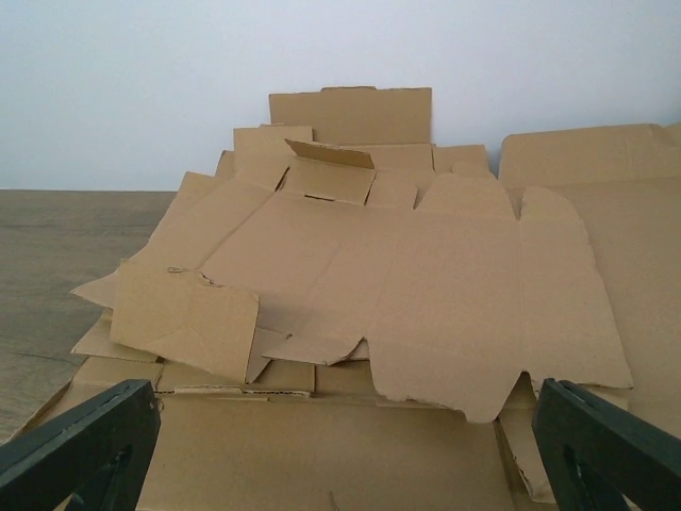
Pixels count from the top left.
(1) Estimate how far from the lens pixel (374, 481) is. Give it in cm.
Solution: 19.0 centimetres.
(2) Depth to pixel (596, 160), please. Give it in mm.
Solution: 406 millimetres.
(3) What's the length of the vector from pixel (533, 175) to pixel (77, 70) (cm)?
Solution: 50.7 centimetres.
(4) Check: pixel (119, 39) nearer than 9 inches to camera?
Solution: No.
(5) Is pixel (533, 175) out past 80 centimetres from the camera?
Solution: No.
